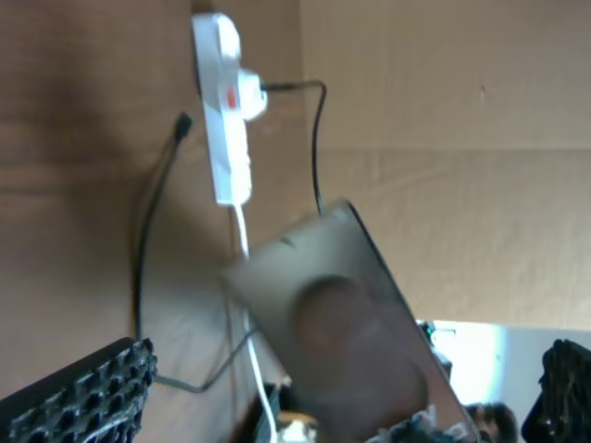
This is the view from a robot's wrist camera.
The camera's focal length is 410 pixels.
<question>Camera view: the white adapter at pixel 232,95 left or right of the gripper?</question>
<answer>Relative to the end effector, the white adapter at pixel 232,95 falls on the left.</answer>
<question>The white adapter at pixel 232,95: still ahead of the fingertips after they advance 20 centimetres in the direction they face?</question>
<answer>yes</answer>
